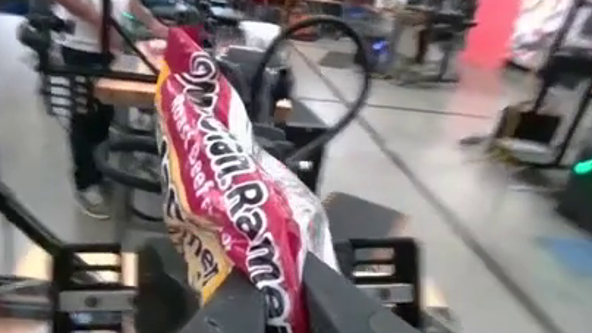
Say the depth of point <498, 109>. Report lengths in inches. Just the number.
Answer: 227.8
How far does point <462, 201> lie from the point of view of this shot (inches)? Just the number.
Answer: 136.7
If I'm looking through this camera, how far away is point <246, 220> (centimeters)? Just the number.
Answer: 9.3
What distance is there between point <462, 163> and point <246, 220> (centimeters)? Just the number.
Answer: 432.8
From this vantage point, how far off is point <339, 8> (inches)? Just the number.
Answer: 238.9
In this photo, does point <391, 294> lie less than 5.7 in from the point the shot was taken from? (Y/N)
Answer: N
